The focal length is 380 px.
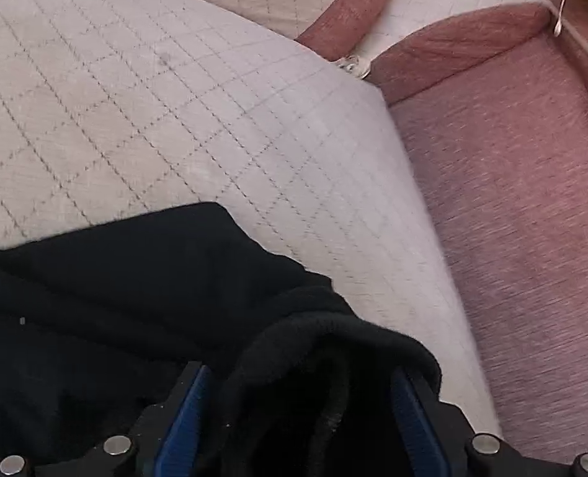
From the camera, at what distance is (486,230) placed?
20.21 inches

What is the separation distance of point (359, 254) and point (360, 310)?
5.6 cm

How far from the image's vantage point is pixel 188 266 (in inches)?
7.30

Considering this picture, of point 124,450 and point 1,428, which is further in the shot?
point 1,428

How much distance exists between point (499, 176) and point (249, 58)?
0.40 m

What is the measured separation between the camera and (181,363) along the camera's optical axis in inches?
6.37

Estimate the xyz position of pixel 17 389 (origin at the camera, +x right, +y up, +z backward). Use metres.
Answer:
(-0.105, -0.054, -0.106)

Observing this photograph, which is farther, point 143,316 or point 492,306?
point 492,306

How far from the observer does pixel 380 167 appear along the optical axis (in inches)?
17.75

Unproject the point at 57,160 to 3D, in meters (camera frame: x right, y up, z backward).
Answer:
(-0.134, 0.047, -0.183)

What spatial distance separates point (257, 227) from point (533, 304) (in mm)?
408

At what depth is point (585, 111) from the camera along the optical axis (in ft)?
1.44

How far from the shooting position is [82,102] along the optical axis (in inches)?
8.20

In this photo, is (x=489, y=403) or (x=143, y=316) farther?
(x=489, y=403)

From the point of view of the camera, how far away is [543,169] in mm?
475

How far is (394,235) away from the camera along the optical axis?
15.73 inches

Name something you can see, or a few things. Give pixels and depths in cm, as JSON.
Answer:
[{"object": "pants", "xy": [107, 324], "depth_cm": 14.5}]

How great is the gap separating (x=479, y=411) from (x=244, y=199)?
1.182 feet
